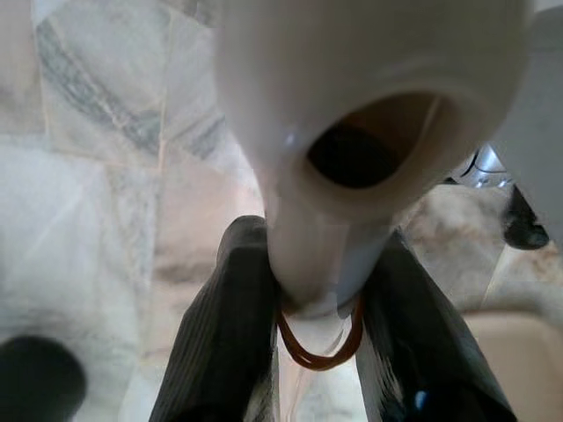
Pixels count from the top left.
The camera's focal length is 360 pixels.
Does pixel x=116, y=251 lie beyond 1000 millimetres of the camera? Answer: no
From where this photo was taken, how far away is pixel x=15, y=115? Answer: 699 millimetres
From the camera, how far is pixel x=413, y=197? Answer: 77 millimetres
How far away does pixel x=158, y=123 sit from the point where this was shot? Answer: 649 millimetres
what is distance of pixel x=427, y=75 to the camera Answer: 61 millimetres
